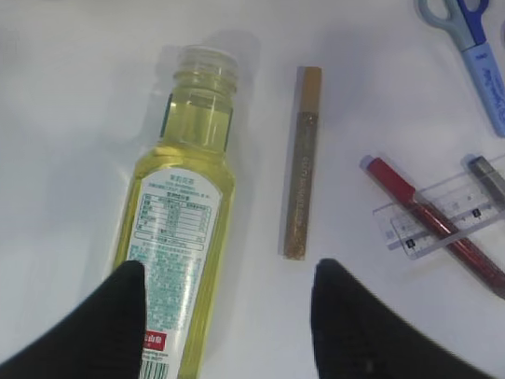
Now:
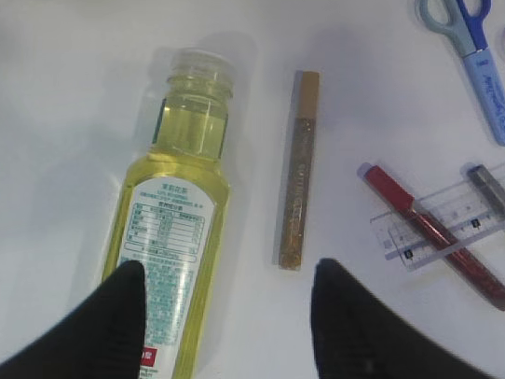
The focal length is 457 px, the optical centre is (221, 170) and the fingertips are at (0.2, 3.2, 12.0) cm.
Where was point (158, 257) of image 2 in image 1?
[167, 245]
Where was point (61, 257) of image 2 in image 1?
[72, 249]
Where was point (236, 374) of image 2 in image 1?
[243, 363]
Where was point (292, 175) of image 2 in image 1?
[295, 167]
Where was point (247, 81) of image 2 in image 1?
[251, 77]
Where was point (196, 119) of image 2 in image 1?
[202, 113]
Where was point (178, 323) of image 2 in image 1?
[186, 309]
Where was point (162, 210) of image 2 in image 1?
[170, 200]
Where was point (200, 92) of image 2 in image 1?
[206, 87]
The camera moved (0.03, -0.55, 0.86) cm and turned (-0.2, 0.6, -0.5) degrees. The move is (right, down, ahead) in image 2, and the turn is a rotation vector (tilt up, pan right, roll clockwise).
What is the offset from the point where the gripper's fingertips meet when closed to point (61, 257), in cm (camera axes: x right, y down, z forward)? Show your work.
Same point in image 1: (72, 249)
Lens distortion: small, but the shift is too small to rely on once the turn is undone
Depth by eye: about 29.2 cm
Right of the camera = (x - centre x) * depth / focal length = (61 - 221) * 29.2 / 457 = -10.2 cm
Down from the camera = (y - centre y) * depth / focal length = (257 - 170) * 29.2 / 457 = 5.6 cm
From the fingertips = (right, down, depth) - fingertips = (-10.2, 5.6, 29.2) - (0.2, 3.2, 12.0) = (-10.4, 2.4, 17.2) cm
Would closing now pinch that exact spot? no
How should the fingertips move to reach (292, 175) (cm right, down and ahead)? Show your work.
Same point in image 1: (295, 167)
Lens distortion: small
Without the rotation = (295, 167) rotated by (0.2, -0.6, 0.5) degrees = (290, 166)
Shift in y = 166 - 175 = -9 px, too small to triangulate
Depth by eye: about 30.0 cm
Right of the camera = (x - centre x) * depth / focal length = (292 - 221) * 30.0 / 457 = 4.7 cm
Down from the camera = (y - centre y) * depth / focal length = (175 - 170) * 30.0 / 457 = 0.3 cm
From the fingertips = (right, down, depth) - fingertips = (4.7, 0.3, 30.0) - (0.2, 3.2, 12.0) = (4.5, -2.9, 18.0) cm
Would closing now pinch that exact spot? no
